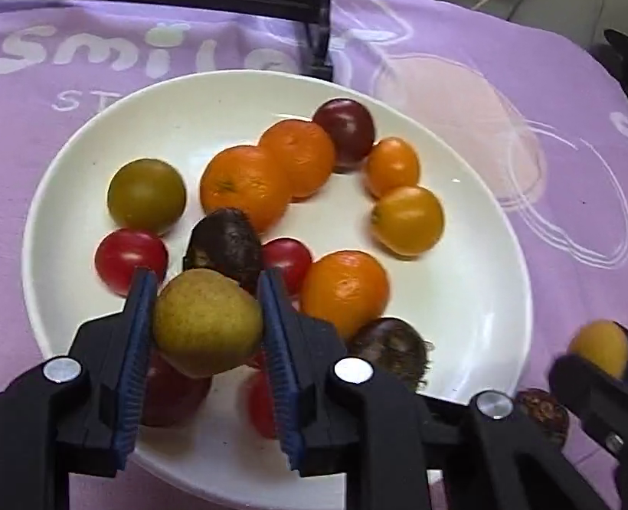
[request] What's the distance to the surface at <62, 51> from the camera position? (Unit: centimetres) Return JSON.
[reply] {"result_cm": 28.8}
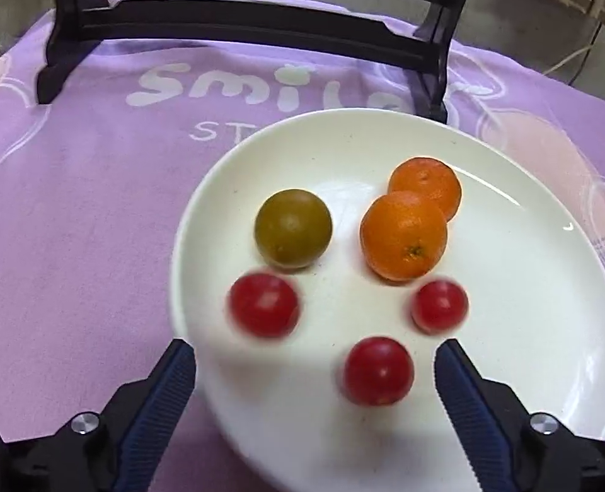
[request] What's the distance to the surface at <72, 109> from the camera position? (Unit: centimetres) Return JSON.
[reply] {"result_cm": 26.5}
